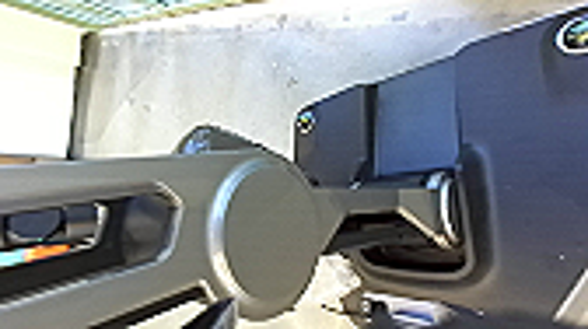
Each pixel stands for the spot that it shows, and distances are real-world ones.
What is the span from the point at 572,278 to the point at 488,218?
0.401ft

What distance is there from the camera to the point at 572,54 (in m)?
0.439

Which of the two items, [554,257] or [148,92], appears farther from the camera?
[148,92]

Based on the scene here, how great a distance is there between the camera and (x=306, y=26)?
3.775 feet

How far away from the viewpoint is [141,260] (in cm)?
21.0

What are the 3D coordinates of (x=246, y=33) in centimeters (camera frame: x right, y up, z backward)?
(-20.9, 59.0, -142.0)

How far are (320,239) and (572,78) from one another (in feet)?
1.455

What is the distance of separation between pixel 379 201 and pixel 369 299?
0.339 metres

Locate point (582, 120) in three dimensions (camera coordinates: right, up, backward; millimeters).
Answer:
(400, 61, -436)

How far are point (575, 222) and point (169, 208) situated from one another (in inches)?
20.78

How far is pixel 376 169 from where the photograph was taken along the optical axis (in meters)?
0.669

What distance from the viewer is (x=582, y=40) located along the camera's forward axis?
0.434 m

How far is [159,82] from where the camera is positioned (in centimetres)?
211.0

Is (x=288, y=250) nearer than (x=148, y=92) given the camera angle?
Yes

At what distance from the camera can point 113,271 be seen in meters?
0.200

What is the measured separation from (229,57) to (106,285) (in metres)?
1.454

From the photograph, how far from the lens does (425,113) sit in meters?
0.618

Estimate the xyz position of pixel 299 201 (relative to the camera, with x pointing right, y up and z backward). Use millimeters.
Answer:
(5, -30, -257)

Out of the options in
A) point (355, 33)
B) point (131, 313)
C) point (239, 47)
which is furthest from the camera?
point (239, 47)

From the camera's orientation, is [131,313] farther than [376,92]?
No

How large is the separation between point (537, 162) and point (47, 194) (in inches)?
22.88

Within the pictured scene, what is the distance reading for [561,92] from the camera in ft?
1.473

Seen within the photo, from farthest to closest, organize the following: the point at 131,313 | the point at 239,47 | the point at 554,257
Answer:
the point at 239,47 > the point at 554,257 > the point at 131,313
